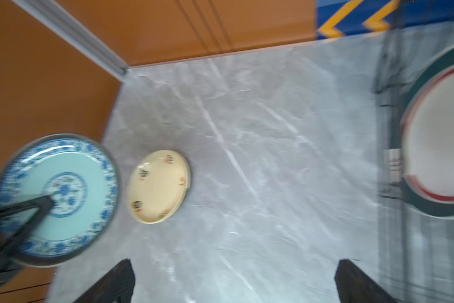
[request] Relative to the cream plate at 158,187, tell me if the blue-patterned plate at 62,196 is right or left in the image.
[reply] Left
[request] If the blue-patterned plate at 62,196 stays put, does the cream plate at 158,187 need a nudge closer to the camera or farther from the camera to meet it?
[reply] Closer
